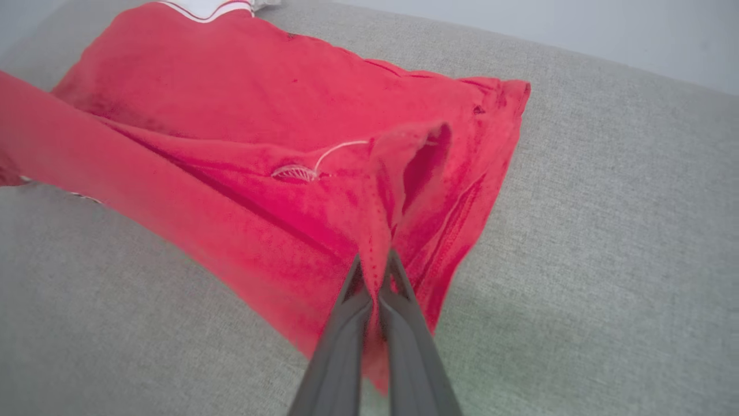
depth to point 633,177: 0.185 m
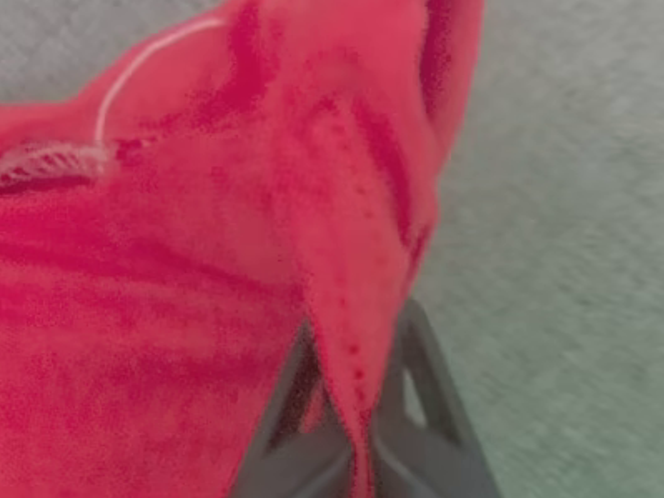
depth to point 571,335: 0.144 m
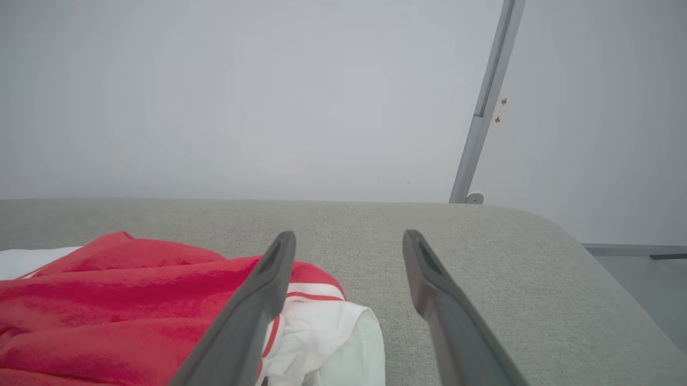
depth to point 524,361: 0.211 m
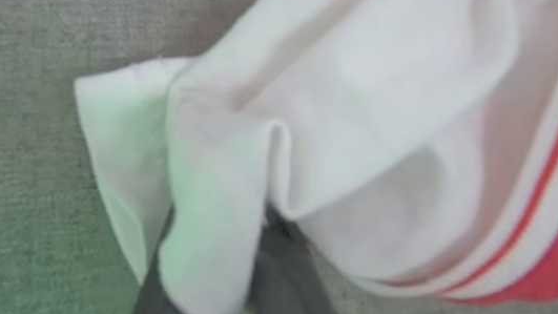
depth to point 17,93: 0.096 m
